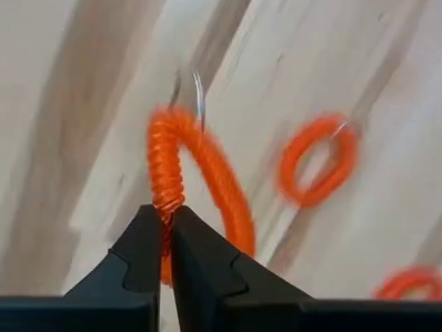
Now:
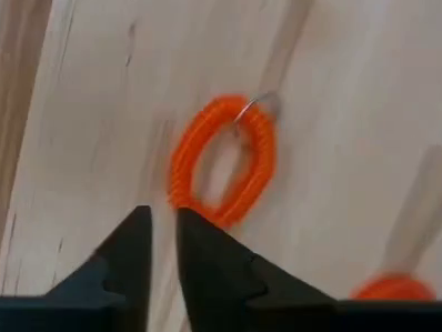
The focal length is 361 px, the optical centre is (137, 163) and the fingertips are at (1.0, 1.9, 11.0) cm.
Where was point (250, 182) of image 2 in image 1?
[331, 177]
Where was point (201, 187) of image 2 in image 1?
[299, 174]
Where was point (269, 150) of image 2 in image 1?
[350, 159]
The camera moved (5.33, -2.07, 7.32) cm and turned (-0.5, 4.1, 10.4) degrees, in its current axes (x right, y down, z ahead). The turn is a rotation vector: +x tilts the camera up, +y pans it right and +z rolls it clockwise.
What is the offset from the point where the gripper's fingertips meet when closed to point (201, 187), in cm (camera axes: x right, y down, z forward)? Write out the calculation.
In image 1: (299, 174)
Lens distortion: small
Without the rotation = (299, 174) rotated by (0.5, -4.1, -10.4) degrees = (268, 144)
Parallax in x = 268 - 201 = 67 px
Pixels from centre = 268 - 137 = 131 px
Depth = (focal length * move right - pixels from centre * move ahead) / parallax = (361 * 5.33 - 131 * 7.32) / 67 = (1924.13 - 958.92) / 67 = 965.21 / 67 = 14.4 cm
Right of the camera = (x - centre x) * depth / focal length = (201 - 137) * 14.4 / 361 = 2.6 cm
Down from the camera = (y - centre y) * depth / focal length = (187 - 163) * 14.4 / 361 = 1.0 cm
Offset = (right, down, depth) - fingertips = (2.6, 1.0, 14.4) - (1.0, 1.9, 11.0) = (1.6, -0.9, 3.4) cm
Between the fingers? no
